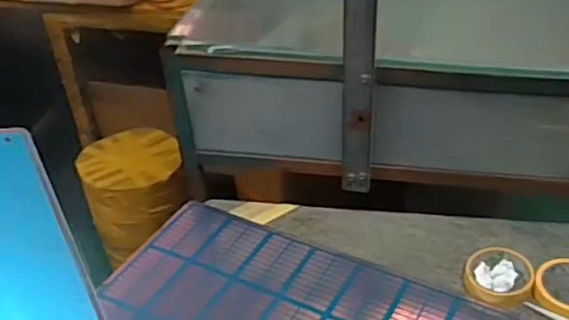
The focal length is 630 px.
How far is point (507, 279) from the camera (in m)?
0.83
